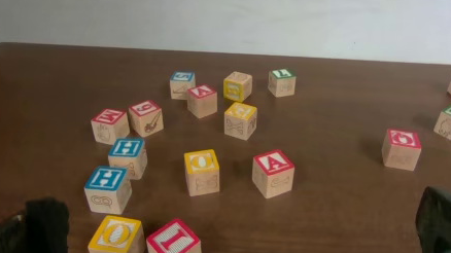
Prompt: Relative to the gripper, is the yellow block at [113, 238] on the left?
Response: yes

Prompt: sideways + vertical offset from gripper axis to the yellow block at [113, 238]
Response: 8.7 cm left, 13.2 cm down

